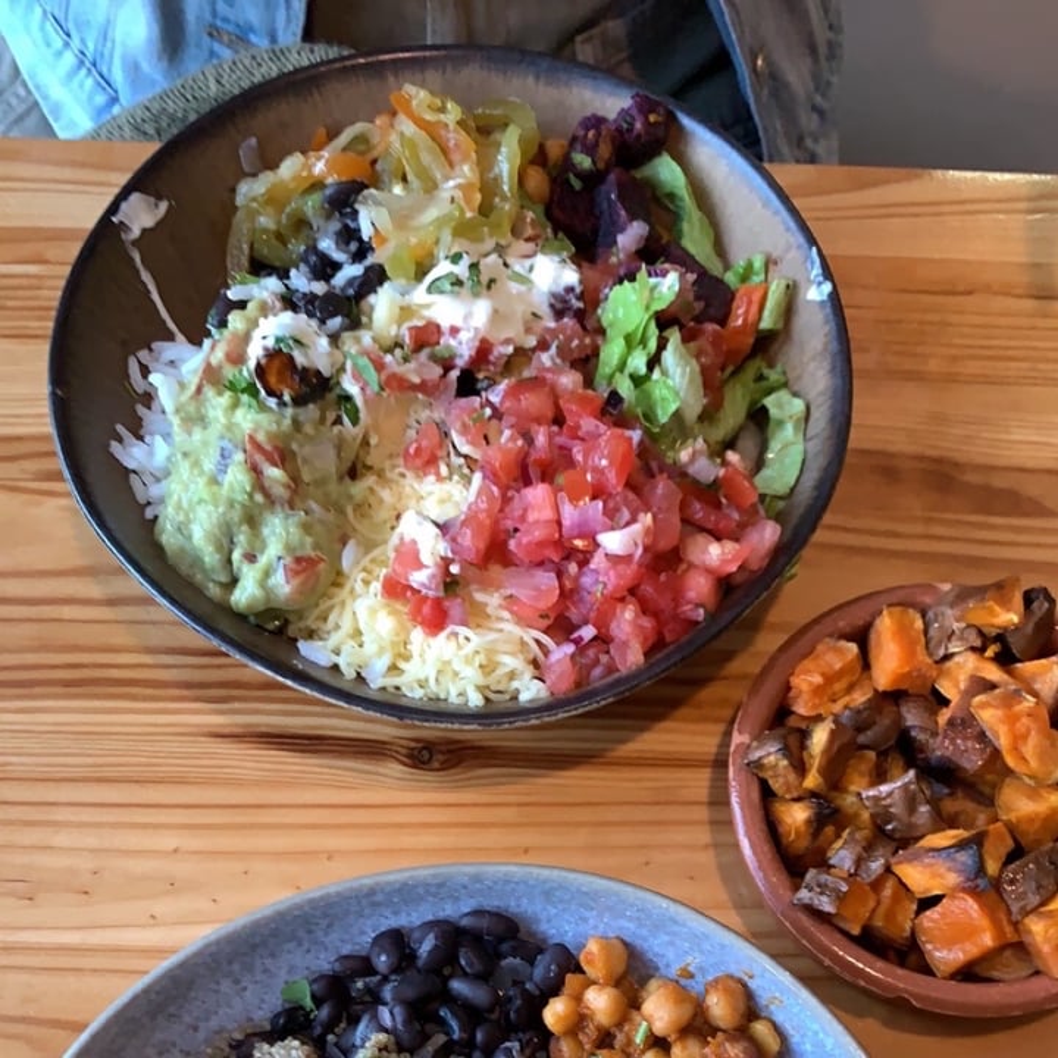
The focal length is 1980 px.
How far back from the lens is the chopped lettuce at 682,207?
622 millimetres
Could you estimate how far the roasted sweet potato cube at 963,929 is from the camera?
497 millimetres
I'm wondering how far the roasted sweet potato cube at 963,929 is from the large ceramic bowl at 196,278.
306 millimetres
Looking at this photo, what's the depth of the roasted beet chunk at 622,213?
612 millimetres
